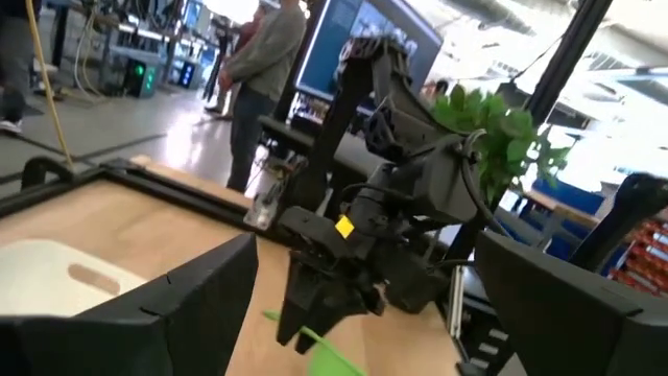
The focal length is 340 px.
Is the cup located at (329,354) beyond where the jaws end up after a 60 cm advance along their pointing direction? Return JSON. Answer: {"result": false}
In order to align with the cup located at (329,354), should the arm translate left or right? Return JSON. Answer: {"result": "left"}
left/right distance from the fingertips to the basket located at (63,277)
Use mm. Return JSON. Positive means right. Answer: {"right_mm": -295}
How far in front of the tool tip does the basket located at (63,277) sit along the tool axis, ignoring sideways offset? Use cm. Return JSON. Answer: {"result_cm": 19.8}
